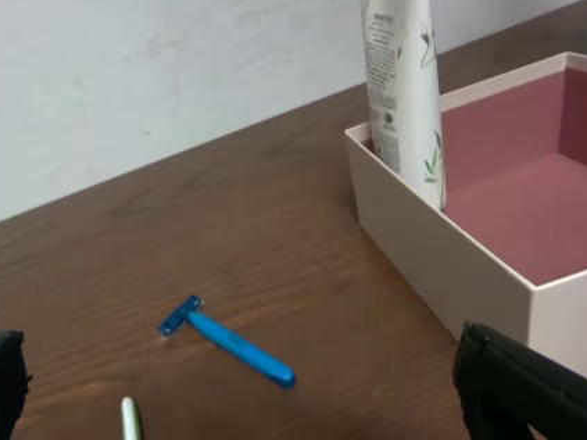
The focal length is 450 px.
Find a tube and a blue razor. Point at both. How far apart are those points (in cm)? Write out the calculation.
Tube: pixel (396, 4), depth: about 27.5 cm
Blue razor: pixel (265, 364), depth: about 28.2 cm
Gap across the image: about 23.7 cm
Depth gap = 28.2 - 27.5 = 0.7 cm
Straight-line distance = sqrt(gap across the image^2 + depth gap^2) = sqrt(23.7^2 + 0.7^2) = 23.7 cm
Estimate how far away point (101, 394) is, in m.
0.312
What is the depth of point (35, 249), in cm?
51.2
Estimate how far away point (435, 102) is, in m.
0.295
